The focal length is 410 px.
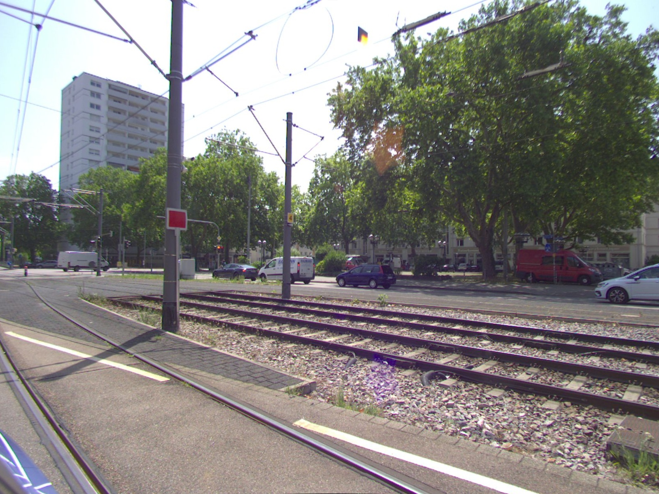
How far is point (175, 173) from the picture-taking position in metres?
55.1

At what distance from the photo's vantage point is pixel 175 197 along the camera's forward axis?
55250mm

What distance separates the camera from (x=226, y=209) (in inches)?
2841

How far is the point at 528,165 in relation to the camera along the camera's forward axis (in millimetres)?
25376

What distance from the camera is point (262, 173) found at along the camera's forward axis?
7181 cm

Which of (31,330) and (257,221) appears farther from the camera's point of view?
(257,221)

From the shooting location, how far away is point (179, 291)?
1847 centimetres

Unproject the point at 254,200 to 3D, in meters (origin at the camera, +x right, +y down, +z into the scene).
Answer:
(-11.97, -7.18, 65.71)

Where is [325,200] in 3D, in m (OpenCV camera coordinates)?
(-0.66, -8.41, 75.81)

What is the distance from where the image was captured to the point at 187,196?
6433 centimetres

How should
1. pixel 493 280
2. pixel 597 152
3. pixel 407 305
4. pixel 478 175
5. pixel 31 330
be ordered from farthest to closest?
pixel 597 152
pixel 493 280
pixel 478 175
pixel 407 305
pixel 31 330

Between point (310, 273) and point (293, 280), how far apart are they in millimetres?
1464

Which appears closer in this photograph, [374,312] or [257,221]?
[374,312]

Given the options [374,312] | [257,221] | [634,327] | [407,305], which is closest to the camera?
[634,327]

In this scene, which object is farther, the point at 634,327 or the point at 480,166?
the point at 480,166

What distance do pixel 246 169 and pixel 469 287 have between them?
41428 millimetres

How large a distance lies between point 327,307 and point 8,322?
8282 mm

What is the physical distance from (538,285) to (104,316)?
2471 cm

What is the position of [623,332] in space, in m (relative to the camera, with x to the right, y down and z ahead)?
(6.73, 1.89, 9.32)

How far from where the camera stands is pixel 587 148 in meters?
31.9

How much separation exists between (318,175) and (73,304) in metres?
68.0

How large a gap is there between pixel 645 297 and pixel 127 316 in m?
18.3

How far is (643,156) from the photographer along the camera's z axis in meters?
29.9
